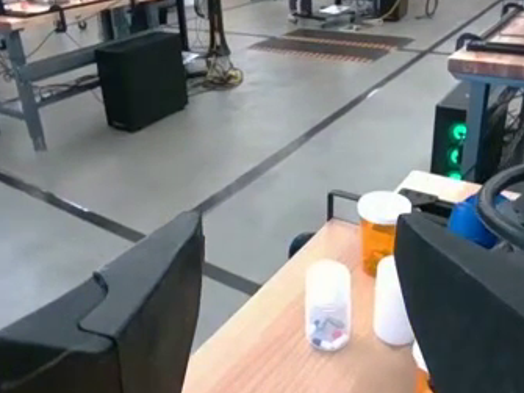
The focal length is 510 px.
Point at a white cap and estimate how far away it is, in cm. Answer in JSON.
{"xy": [382, 205], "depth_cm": 44.7}
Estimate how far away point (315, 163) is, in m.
2.876
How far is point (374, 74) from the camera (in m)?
4.240
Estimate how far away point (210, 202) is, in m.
2.579
